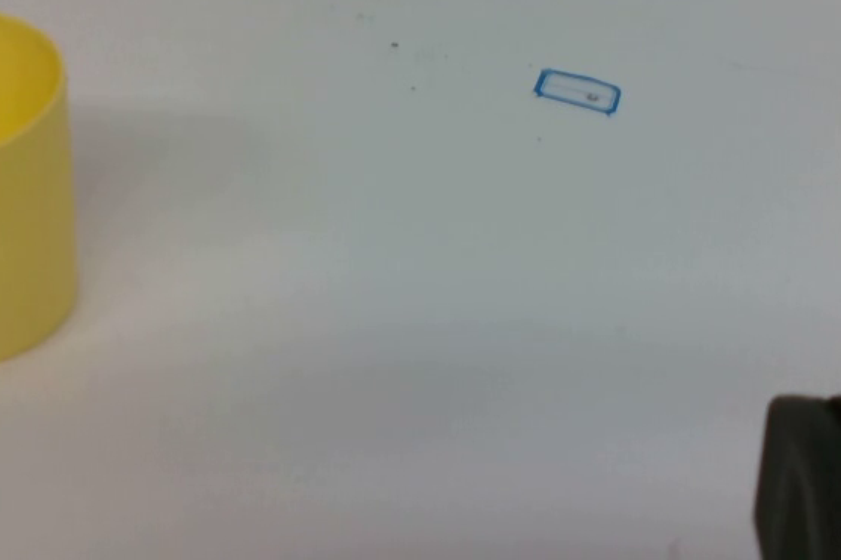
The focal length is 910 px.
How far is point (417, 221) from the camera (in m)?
0.348
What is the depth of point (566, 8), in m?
0.475
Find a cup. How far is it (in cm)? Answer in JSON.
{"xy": [21, 190], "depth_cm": 24.3}
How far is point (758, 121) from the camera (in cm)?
42.1
